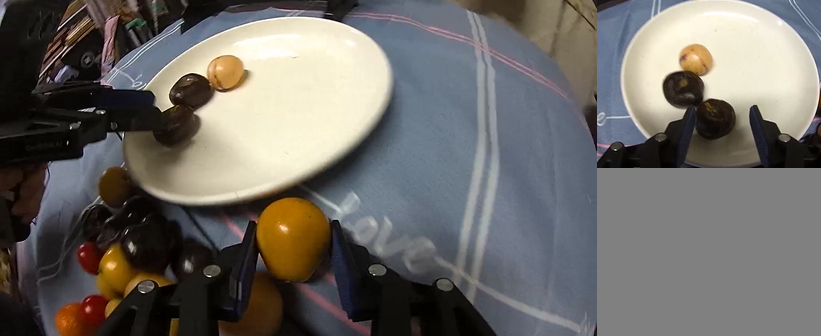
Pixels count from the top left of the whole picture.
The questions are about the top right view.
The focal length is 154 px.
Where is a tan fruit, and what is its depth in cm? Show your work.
Pixel: (696, 59)
Edge pixels: (679, 52), (712, 65)
Size in the image = √((712 - 679)² + (65 - 52)²) = 35 px
True size ≈ 4.3 cm
Distance from the camera = focal length × true size / size in the image = 154 × 4.3 / 35 = 18.9 cm
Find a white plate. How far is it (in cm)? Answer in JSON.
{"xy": [771, 50], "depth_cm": 22.8}
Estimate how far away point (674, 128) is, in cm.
8.9
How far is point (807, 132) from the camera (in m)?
0.167
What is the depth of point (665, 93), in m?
0.155
